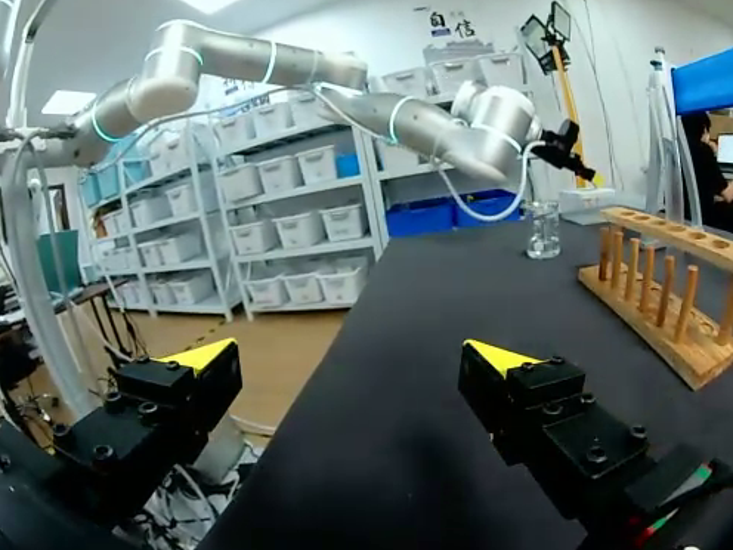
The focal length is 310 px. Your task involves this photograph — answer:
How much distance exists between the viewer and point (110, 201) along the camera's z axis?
265.4 centimetres

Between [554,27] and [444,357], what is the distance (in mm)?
1948

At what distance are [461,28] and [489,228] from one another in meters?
2.213

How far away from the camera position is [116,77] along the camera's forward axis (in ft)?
6.645

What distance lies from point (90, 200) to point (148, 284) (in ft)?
4.334

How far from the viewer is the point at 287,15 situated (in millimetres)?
2051

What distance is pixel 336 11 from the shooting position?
1973 mm

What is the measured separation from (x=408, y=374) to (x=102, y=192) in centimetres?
375.8

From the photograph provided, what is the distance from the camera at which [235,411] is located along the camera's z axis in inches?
52.13

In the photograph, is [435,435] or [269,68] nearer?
[435,435]

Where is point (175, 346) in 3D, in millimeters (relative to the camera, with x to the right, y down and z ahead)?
(-1473, 608, 2068)

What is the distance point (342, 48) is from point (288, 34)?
0.561 metres

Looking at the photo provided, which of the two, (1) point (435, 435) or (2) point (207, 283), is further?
(2) point (207, 283)

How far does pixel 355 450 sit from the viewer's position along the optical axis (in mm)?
178

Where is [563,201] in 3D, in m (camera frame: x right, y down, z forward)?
(0.466, -0.155, 0.612)

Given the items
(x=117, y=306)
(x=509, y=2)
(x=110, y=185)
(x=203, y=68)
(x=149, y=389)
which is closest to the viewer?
(x=149, y=389)

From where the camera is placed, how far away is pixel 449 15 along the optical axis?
1819 millimetres

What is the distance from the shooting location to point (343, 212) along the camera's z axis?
6.681ft

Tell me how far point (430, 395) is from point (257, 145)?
2.314 metres

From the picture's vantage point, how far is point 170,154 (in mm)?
2158

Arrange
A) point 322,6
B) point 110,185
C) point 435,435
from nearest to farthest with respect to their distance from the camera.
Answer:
1. point 435,435
2. point 322,6
3. point 110,185

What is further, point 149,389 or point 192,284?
point 192,284

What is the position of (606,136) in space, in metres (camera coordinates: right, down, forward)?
(2.028, -1.049, 1.826)
